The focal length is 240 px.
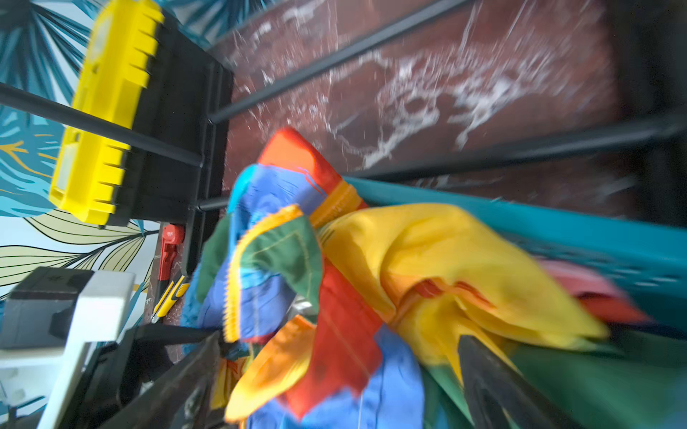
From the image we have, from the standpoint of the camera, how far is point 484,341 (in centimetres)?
12.6

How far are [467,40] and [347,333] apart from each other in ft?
0.958

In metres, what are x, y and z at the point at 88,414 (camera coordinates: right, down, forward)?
(-0.153, 0.117, 0.148)

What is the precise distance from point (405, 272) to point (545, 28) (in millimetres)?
258

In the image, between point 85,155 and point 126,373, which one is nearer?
point 126,373

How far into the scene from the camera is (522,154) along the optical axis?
0.195 m

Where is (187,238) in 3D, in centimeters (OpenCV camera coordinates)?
(-26.4, 4.4, 42.4)

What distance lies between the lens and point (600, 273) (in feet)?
0.381

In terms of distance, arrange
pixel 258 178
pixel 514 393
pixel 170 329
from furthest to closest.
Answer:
pixel 170 329
pixel 258 178
pixel 514 393

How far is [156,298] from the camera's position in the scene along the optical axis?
495 mm

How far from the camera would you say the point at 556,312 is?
11.1cm

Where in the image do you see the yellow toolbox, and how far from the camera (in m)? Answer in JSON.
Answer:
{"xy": [107, 111], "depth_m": 0.371}

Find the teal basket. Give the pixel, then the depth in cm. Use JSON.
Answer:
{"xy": [539, 219], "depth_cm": 11.5}

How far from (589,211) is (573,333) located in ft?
0.396

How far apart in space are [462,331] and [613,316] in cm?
6.9

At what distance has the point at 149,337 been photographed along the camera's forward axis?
0.668 feet

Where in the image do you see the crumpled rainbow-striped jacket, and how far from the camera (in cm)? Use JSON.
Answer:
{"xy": [428, 260], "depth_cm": 11.4}

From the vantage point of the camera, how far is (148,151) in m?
0.413

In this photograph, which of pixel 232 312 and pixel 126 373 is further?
pixel 126 373

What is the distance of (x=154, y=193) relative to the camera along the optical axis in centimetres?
43.4

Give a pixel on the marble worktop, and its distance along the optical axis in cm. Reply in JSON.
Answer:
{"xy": [409, 74], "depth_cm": 28.3}
